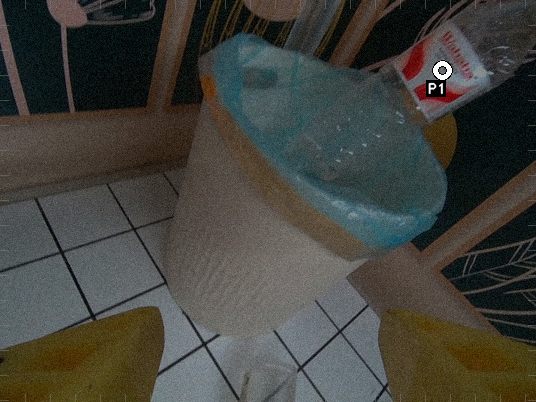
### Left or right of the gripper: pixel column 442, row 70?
right

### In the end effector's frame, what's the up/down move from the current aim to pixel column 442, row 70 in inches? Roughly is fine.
up 2 inches

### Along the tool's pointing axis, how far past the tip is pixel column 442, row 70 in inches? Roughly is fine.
8 inches

